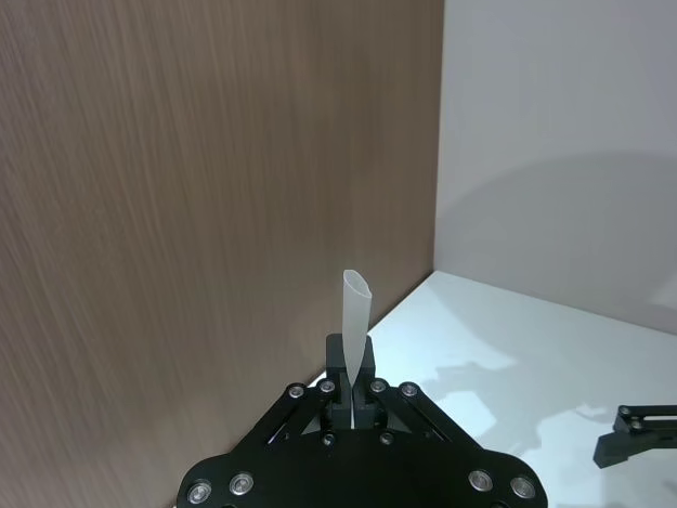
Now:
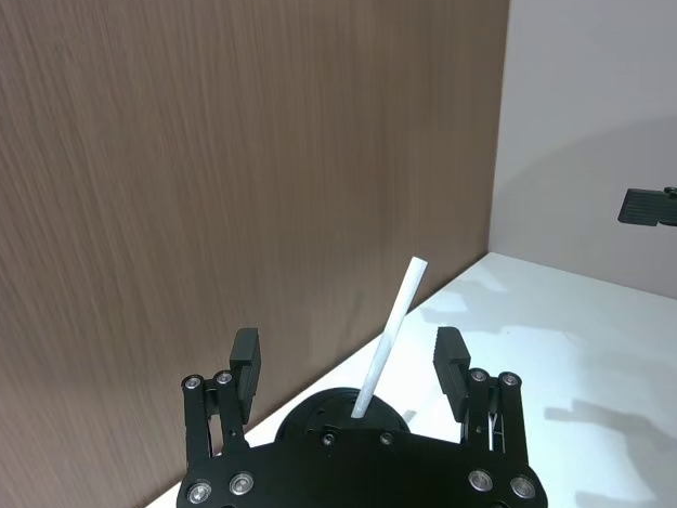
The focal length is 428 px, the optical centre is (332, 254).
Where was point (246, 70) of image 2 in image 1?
[188, 150]
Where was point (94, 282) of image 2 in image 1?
[49, 371]
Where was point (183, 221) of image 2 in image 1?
[134, 299]
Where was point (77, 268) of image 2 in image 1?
[30, 361]
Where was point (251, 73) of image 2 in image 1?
[193, 151]
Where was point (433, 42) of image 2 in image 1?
[370, 91]
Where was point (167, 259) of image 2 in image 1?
[120, 336]
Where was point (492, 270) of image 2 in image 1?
[437, 289]
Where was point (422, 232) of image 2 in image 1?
[369, 264]
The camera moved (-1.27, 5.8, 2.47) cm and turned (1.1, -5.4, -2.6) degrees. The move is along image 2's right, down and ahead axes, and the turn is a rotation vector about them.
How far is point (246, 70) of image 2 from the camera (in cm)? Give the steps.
Same point in image 1: (188, 150)
Lens distortion: small
Without the rotation = (188, 150) rotated by (-1.1, 5.4, 2.6) degrees = (237, 156)
Parallax in y = 156 − 70 = 86 px
Pixels from centre = 156 − 254 = -98 px
Depth = (focal length × move down − pixels from centre × move ahead) / parallax = (428 × 5.8 − (-98) × 2.47) / 86 = (2482.4 − (-242.06)) / 86 = 2724.46 / 86 = 31.7 cm
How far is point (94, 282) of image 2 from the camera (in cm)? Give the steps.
Same point in image 1: (49, 371)
Lens distortion: small
Without the rotation = (49, 371) rotated by (-1.1, 5.4, 2.6) degrees = (98, 362)
Parallax in y = 362 − 282 = 80 px
Pixels from centre = 362 − 254 = 108 px
Depth = (focal length × move down − pixels from centre × move ahead) / parallax = (428 × 5.8 − 108 × 2.47) / 80 = (2482.4 − 266.76) / 80 = 2215.64 / 80 = 27.7 cm
